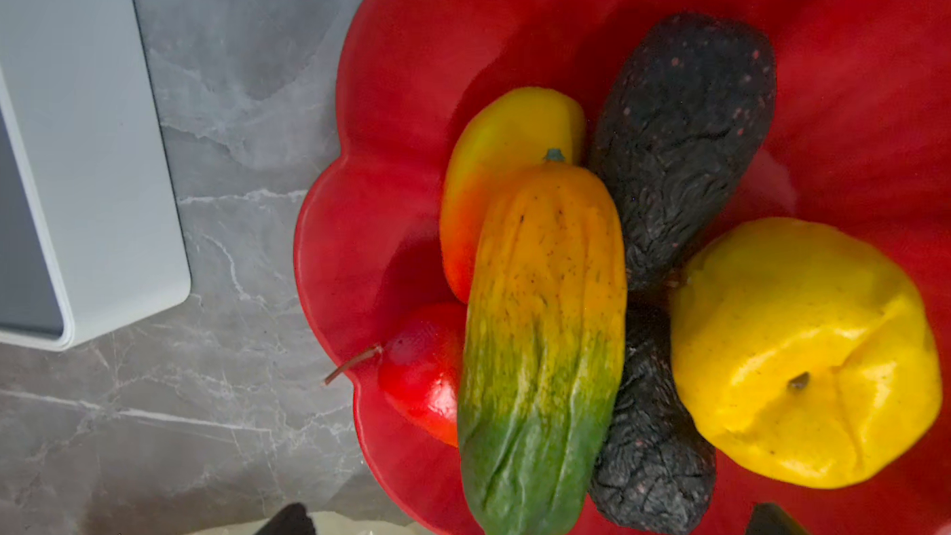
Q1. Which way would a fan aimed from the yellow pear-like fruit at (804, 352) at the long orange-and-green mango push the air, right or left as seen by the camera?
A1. left

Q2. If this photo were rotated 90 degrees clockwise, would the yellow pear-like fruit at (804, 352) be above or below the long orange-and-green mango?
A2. below

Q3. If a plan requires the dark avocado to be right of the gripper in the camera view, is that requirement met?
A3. yes

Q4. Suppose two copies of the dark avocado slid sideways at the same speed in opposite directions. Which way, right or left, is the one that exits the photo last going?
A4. left

